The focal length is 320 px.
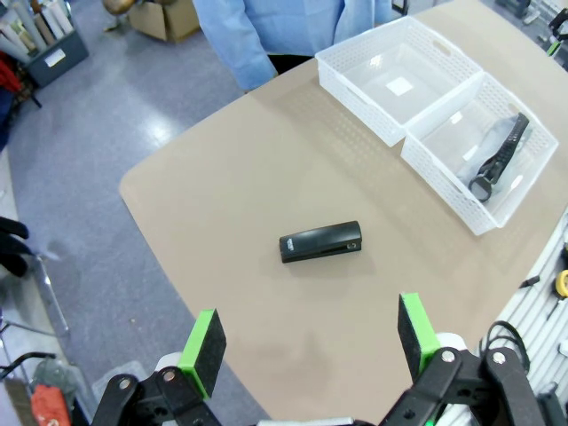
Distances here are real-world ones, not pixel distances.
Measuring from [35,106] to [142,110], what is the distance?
1.159 metres

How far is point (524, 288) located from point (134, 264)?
152.3 centimetres

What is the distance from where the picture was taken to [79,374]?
115.5 centimetres

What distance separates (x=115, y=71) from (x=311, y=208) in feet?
7.312

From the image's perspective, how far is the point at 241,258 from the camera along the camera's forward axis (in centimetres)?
47.5

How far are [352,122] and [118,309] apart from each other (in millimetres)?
1335

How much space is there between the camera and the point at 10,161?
1.717 m

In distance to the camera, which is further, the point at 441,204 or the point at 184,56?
the point at 184,56

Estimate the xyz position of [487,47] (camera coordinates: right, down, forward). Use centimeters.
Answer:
(55.1, -46.6, 66.6)

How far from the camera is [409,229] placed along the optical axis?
0.485m

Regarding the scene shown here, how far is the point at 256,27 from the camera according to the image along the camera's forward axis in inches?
25.62

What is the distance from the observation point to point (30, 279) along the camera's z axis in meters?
1.358

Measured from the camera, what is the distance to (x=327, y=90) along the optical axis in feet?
1.946

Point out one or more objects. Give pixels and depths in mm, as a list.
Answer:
- table [223, 177]: 526 mm
- stapler [319, 242]: 435 mm

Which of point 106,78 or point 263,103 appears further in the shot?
point 106,78

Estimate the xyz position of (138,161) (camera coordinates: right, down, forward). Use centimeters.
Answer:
(-82.3, -31.3, 164.7)

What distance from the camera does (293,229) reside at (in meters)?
0.490

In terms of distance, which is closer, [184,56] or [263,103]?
[263,103]
